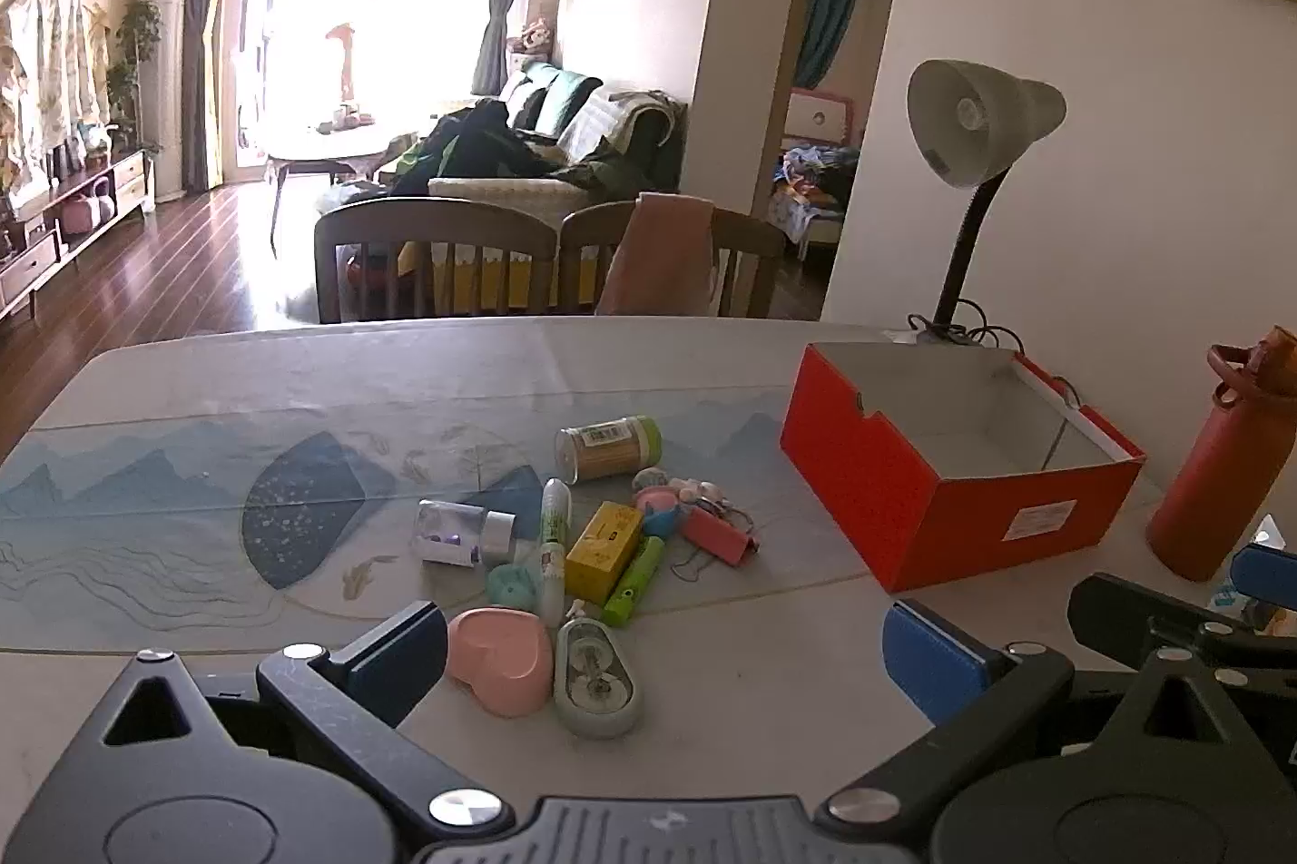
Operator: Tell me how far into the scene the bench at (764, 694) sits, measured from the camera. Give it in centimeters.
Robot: 39
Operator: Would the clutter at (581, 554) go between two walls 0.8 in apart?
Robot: no
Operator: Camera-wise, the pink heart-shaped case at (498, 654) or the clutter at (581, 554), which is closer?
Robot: pink heart-shaped case
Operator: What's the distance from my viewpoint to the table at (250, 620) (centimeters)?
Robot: 36
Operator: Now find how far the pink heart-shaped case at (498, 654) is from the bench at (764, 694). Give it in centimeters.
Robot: 16
